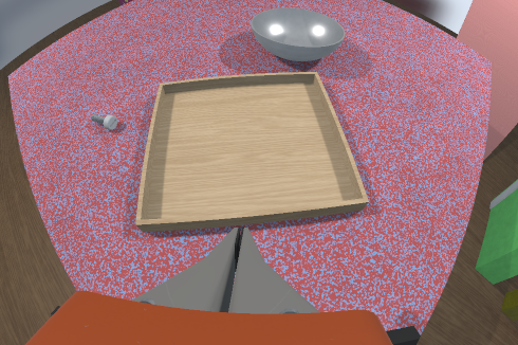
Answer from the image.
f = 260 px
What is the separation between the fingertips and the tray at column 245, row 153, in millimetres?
213

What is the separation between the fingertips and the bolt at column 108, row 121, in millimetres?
329

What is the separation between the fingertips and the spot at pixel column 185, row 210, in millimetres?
177

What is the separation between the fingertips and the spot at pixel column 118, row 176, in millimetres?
262

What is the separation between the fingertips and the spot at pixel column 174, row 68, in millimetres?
423

